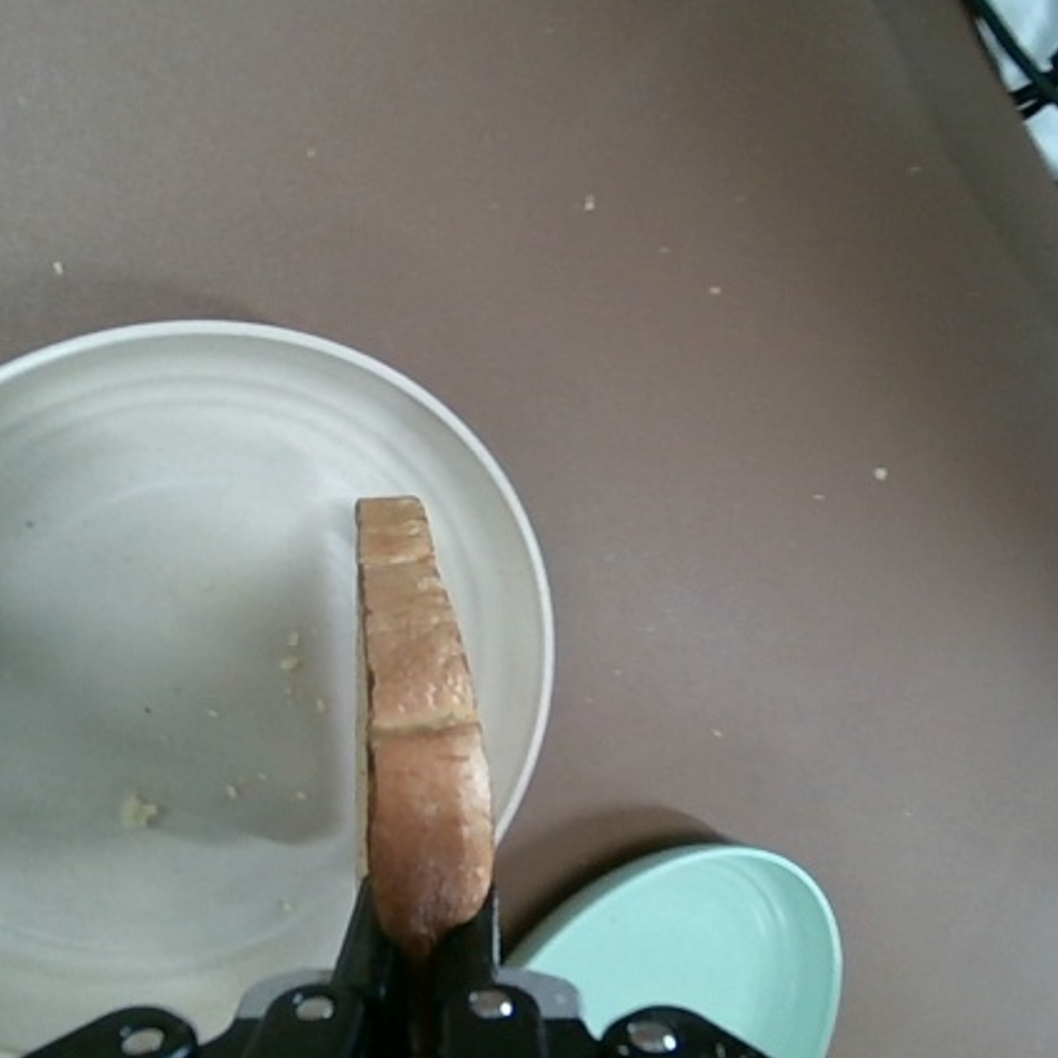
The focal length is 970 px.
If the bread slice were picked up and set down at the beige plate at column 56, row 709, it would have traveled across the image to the left.
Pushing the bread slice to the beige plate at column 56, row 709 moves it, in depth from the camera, farther
